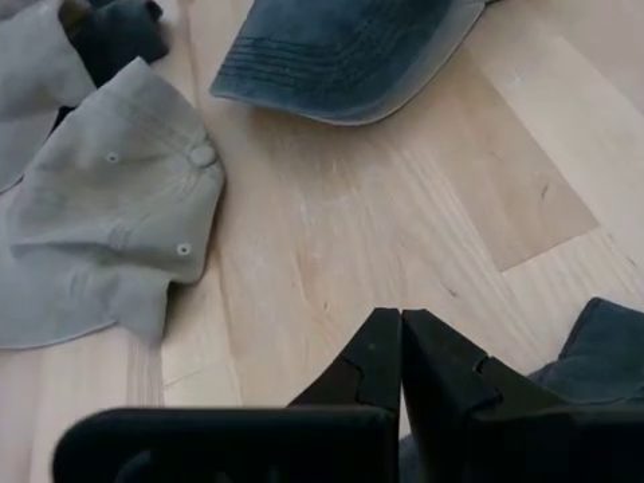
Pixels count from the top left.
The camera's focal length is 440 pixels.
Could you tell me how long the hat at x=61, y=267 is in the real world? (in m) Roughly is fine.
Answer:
Around 0.20 m
